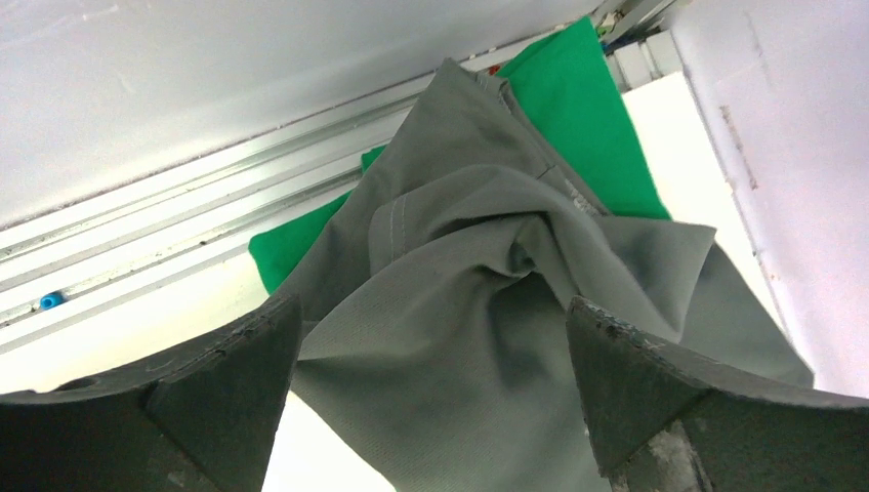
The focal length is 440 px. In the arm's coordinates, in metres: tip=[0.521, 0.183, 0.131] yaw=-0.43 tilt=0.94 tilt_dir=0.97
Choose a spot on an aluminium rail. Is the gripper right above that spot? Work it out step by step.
Aluminium rail: pixel (154, 220)
Spot straight below the gripper: (416, 301)
Offset right in the image: about -0.132 m
Offset up in the image: about 0.039 m
Image right, in the arm's axes = (cos(yaw), sin(yaw)) = (cos(-0.43), sin(-0.43)) = (0.909, -0.417)
Image up, in the arm's axes = (-sin(yaw), cos(yaw)) = (0.417, 0.909)
Move = offset right * image right + offset up * image up = -0.132 * (0.909, -0.417) + 0.039 * (0.417, 0.909) = (-0.104, 0.090) m
Target = tip + move = (0.521, 0.183) + (-0.104, 0.090) = (0.417, 0.273) m
Distance to move = sqrt((-0.104)^2 + 0.090^2) = 0.138 m
Lined up (within 0.02 m)? 0.138 >= 0.02, so no
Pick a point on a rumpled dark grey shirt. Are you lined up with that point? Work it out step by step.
Rumpled dark grey shirt: pixel (483, 277)
Spot straight below the gripper: (416, 301)
Offset right in the image: about 0.031 m
Offset up in the image: about 0.009 m
Image right, in the arm's axes = (cos(yaw), sin(yaw)) = (cos(-0.43), sin(-0.43)) = (0.909, -0.417)
Image up, in the arm's axes = (-sin(yaw), cos(yaw)) = (0.417, 0.909)
Move = offset right * image right + offset up * image up = 0.031 * (0.909, -0.417) + 0.009 * (0.417, 0.909) = (0.032, -0.005) m
Target = tip + move = (0.521, 0.183) + (0.032, -0.005) = (0.553, 0.178) m
Distance to move = sqrt(0.032^2 + (-0.005)^2) = 0.032 m
Lined up (within 0.02 m)? 0.032 >= 0.02, so no
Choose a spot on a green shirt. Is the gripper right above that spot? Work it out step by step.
Green shirt: pixel (584, 123)
Spot straight below the gripper: (416, 301)
Offset right in the image: about 0.095 m
Offset up in the image: about 0.090 m
Image right, in the arm's axes = (cos(yaw), sin(yaw)) = (cos(-0.43), sin(-0.43)) = (0.909, -0.417)
Image up, in the arm's axes = (-sin(yaw), cos(yaw)) = (0.417, 0.909)
Move = offset right * image right + offset up * image up = 0.095 * (0.909, -0.417) + 0.090 * (0.417, 0.909) = (0.124, 0.042) m
Target = tip + move = (0.521, 0.183) + (0.124, 0.042) = (0.645, 0.225) m
Distance to move = sqrt(0.124^2 + 0.042^2) = 0.131 m
Lined up (within 0.02 m)? 0.131 >= 0.02, so no
